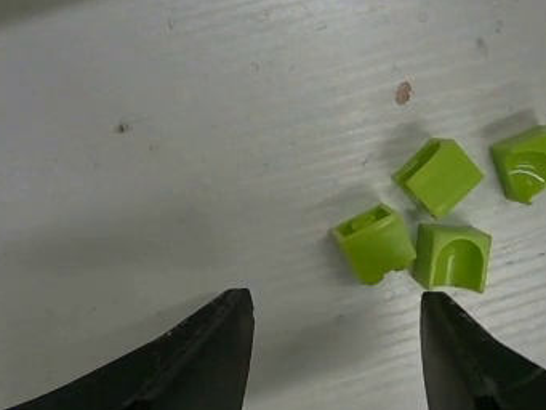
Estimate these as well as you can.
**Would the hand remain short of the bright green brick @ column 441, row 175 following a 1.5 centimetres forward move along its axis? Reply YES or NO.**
YES.

